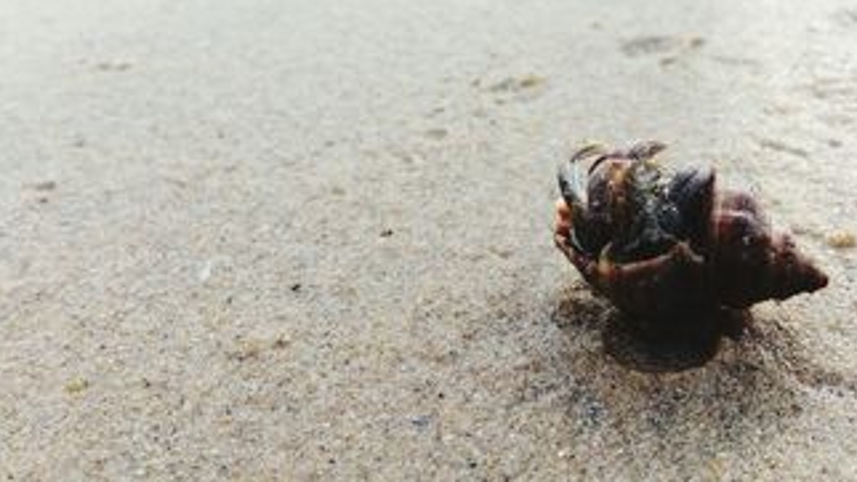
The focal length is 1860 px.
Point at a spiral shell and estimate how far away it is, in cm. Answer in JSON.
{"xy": [672, 238], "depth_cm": 20.2}
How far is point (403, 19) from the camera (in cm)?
29.5
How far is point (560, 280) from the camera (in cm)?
22.2
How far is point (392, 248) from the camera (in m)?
0.23
